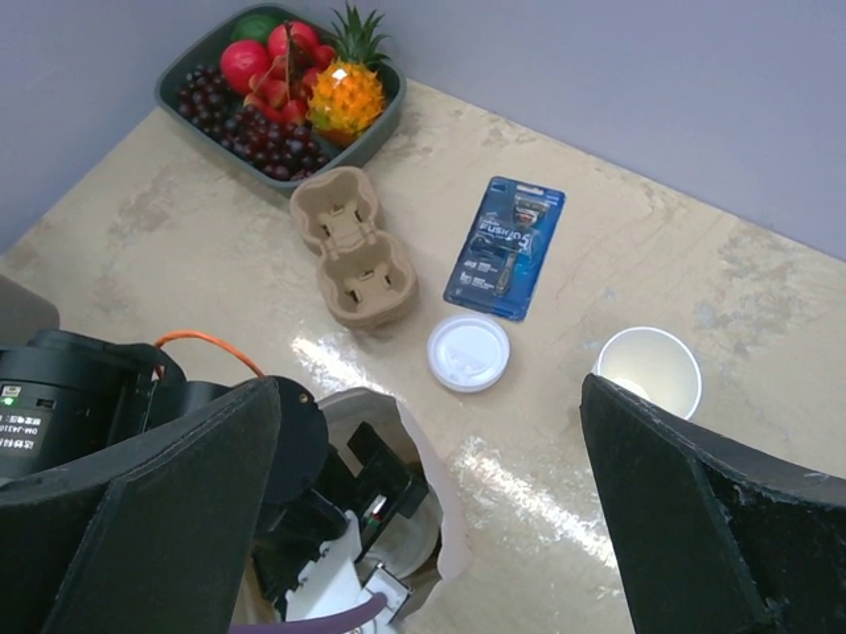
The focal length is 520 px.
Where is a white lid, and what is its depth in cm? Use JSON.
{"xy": [468, 344], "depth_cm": 60.1}
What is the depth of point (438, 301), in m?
0.645
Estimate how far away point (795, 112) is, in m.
0.504
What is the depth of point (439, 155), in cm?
73.6
